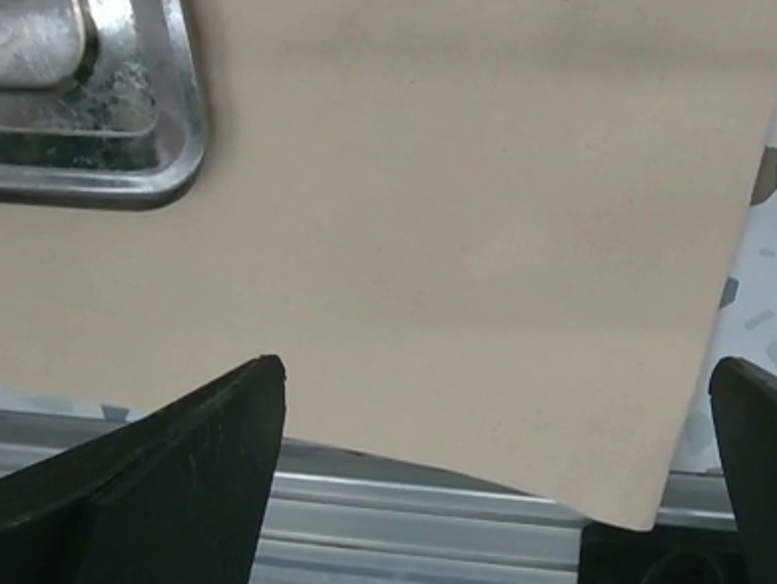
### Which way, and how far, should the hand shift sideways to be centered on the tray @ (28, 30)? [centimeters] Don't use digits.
Fifteen centimetres to the left

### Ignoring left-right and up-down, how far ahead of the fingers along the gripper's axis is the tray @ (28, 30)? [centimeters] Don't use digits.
Thirteen centimetres

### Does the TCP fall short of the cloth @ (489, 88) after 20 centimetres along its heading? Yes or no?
No

